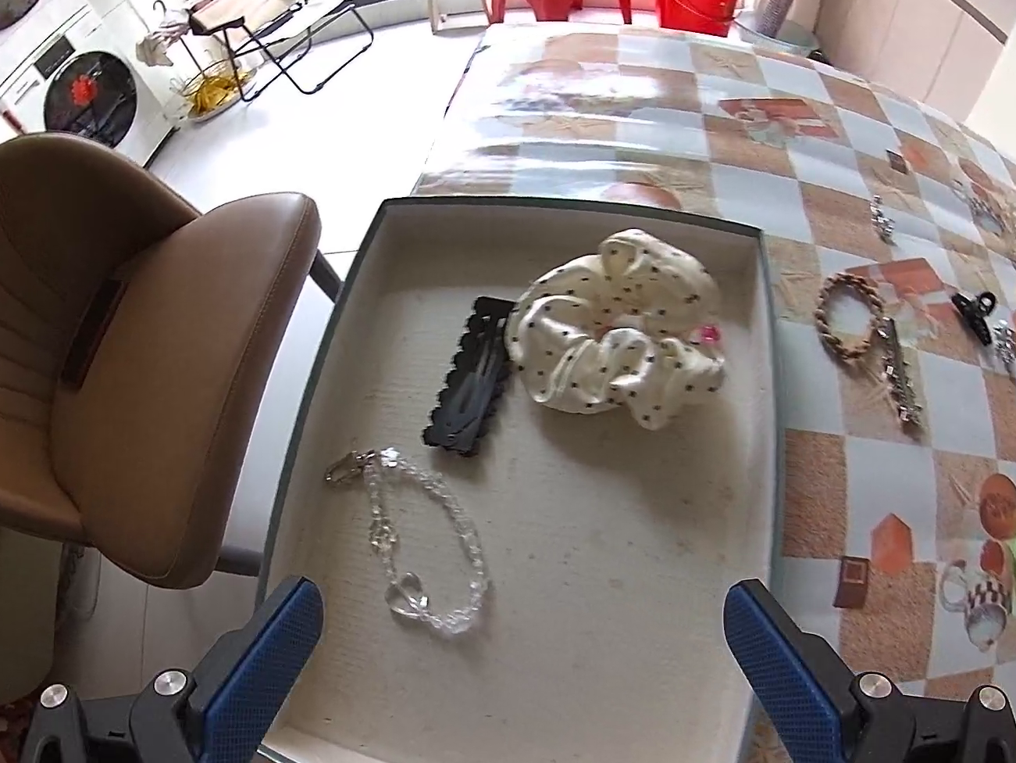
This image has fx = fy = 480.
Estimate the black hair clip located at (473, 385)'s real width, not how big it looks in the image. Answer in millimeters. Roughly 29 mm.
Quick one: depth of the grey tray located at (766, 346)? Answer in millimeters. About 201 mm.
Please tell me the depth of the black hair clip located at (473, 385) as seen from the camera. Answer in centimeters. The depth is 22.7 cm.
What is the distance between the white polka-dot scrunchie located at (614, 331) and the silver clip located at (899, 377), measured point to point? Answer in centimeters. I get 17.4 cm.
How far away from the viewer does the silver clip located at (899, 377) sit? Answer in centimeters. I'd say 20.9 cm.
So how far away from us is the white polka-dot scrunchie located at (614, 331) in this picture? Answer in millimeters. Its depth is about 201 mm.
